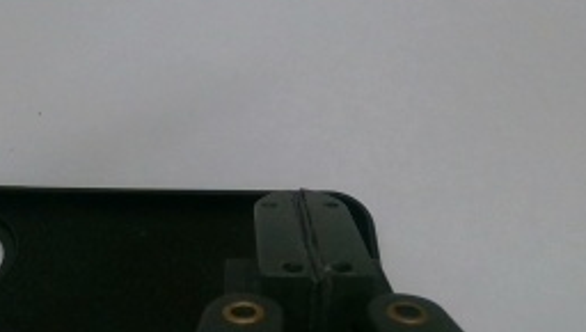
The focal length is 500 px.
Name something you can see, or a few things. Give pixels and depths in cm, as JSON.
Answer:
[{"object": "phone case", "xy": [81, 273], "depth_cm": 13.3}]

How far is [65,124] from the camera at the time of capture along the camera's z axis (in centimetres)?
16.4

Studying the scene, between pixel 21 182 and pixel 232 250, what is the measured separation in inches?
2.79

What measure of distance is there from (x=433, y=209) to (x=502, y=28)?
10.1 cm

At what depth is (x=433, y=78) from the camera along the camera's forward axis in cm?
19.8

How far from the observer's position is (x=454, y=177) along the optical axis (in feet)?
0.56

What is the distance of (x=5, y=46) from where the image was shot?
0.598 feet

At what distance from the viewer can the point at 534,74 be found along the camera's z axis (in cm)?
20.7

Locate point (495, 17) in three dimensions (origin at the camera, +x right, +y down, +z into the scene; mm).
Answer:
(86, -63, 226)

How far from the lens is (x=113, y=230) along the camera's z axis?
14.2 centimetres

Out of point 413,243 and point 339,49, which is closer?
point 413,243

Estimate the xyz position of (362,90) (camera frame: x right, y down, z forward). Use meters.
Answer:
(0.025, -0.028, 0.190)

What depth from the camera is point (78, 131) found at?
163 mm

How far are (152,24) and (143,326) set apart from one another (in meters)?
0.12

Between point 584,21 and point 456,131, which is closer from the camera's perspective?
point 456,131

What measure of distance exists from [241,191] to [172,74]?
5.8 centimetres

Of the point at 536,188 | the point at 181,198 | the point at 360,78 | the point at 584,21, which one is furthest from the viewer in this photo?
the point at 584,21

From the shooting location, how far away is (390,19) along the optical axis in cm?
21.6
